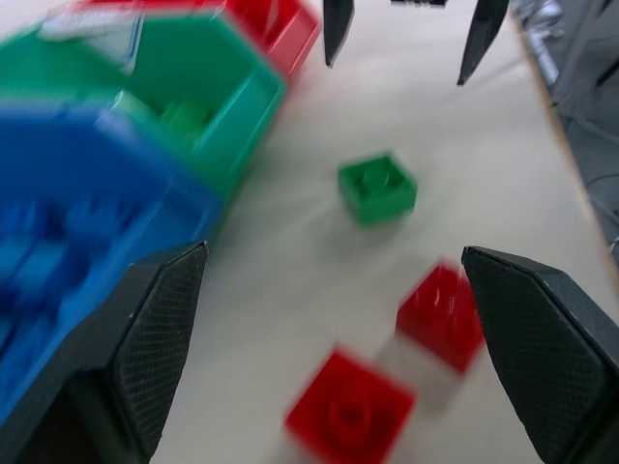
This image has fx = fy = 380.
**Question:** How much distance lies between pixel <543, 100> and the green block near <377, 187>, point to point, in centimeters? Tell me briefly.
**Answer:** Straight-line distance, pixel <543, 100> to the green block near <377, 187>: 17.6 cm.

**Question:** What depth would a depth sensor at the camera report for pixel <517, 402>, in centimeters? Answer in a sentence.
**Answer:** In camera coordinates, pixel <517, 402> has a depth of 7.7 cm.

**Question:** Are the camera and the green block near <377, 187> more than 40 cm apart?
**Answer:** Nope

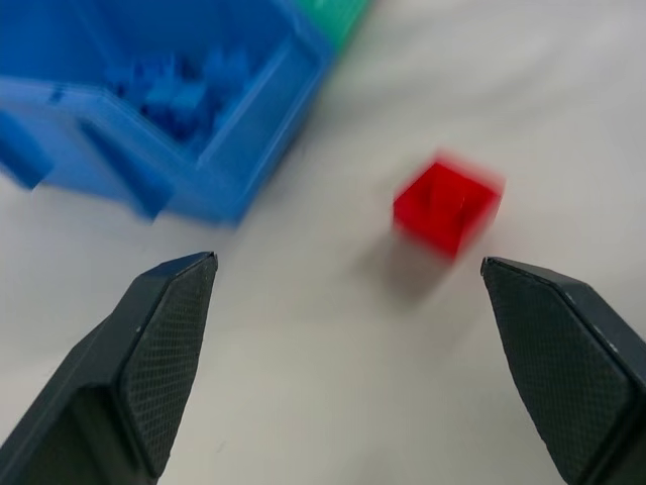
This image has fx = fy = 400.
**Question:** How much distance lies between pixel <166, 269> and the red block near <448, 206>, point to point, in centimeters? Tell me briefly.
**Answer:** Straight-line distance, pixel <166, 269> to the red block near <448, 206>: 11.8 cm.

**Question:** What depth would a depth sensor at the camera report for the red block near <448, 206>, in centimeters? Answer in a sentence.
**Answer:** In camera coordinates, the red block near <448, 206> has a depth of 16.2 cm.

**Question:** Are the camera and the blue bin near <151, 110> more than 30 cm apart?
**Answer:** Nope

